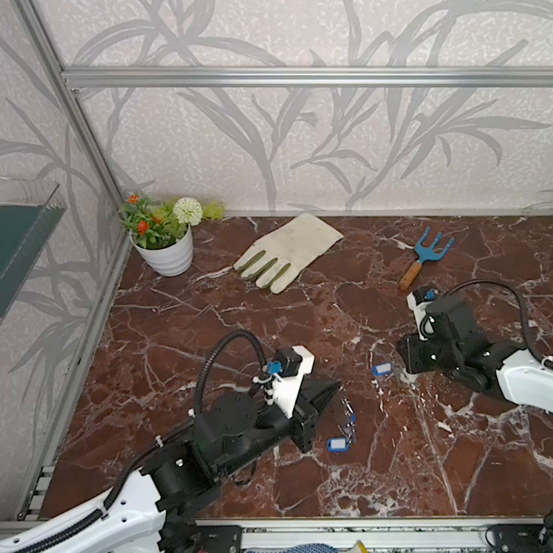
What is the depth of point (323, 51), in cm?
95.5
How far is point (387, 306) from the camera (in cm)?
105.9
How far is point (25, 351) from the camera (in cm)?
88.8
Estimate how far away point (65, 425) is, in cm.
90.6
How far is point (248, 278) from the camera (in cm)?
109.6
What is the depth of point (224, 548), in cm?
74.7
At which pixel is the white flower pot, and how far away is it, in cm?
(173, 259), 105.8 cm
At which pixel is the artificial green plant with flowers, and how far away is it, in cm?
(154, 225), 100.8 cm
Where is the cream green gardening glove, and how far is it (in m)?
(276, 262), 1.116 m
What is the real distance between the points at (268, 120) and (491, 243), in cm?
62.3
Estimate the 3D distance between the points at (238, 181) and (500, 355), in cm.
79.6
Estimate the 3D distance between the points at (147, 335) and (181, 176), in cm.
41.6
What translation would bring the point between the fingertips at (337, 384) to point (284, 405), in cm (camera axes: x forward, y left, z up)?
-7.0, 7.5, -1.0
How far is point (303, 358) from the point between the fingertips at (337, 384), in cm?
12.3
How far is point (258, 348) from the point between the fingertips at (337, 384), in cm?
17.1
